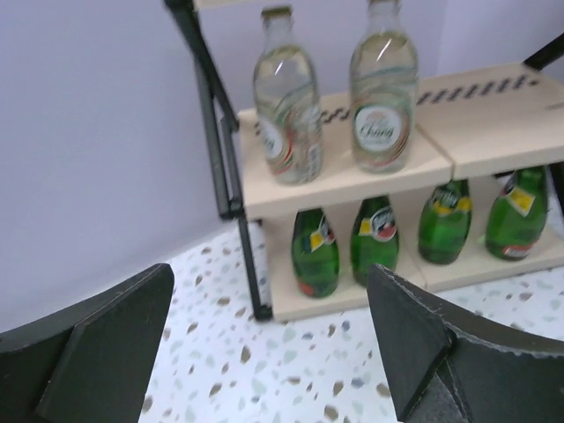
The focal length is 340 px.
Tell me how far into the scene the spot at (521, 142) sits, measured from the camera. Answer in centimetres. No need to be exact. 38
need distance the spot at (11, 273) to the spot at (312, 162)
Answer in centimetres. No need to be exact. 52
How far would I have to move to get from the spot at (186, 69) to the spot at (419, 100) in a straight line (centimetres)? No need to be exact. 36
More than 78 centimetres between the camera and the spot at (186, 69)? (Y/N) N
